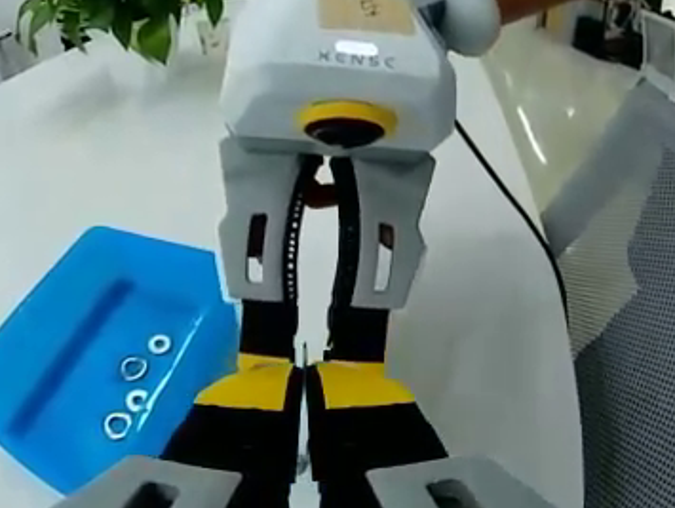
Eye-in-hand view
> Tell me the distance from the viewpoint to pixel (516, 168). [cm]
42.3 cm.
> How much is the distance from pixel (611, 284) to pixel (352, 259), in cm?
28.1 cm.
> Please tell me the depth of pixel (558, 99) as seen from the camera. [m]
2.865 m.
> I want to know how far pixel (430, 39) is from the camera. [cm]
9.1 cm.
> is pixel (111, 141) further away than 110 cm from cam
No.
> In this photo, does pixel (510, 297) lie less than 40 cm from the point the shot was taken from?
Yes.
